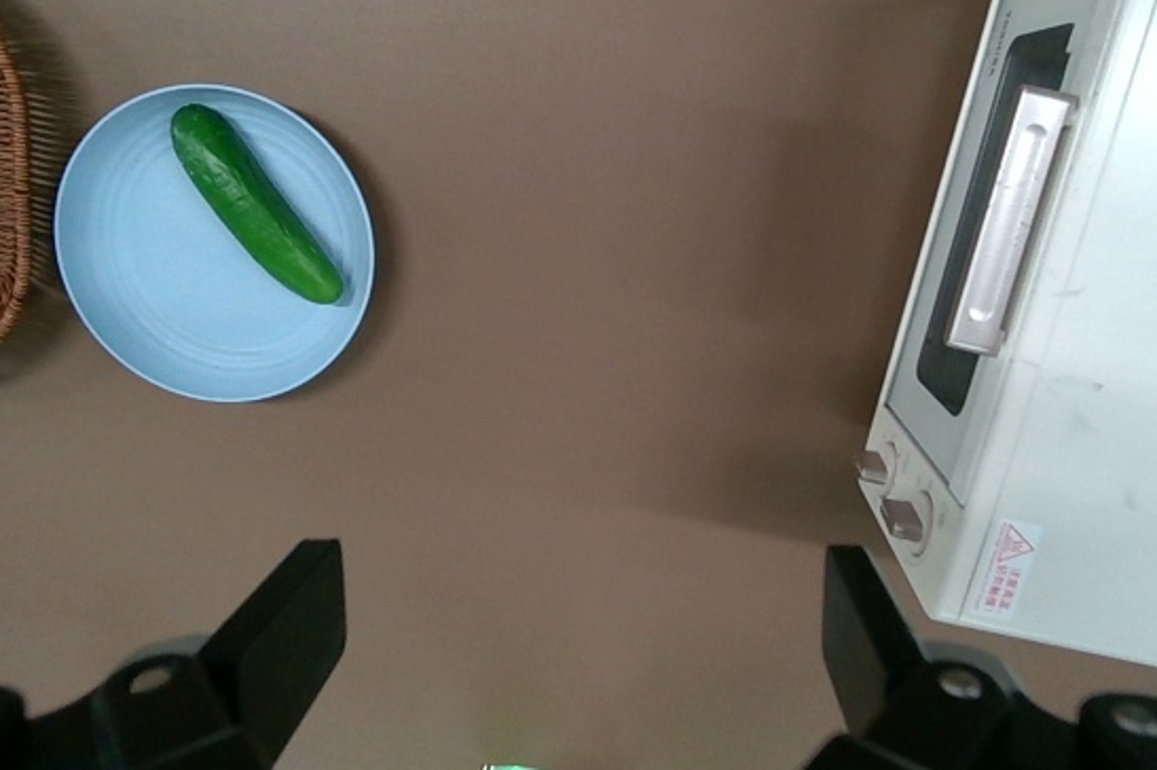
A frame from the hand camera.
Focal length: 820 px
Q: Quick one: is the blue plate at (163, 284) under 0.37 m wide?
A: Yes
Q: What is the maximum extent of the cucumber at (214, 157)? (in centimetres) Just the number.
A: 16.1
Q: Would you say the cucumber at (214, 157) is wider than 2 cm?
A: Yes
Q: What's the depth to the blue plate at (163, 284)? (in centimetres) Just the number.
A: 59.2
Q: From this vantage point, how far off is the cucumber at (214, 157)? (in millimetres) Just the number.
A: 542
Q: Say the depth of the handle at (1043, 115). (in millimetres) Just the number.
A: 388
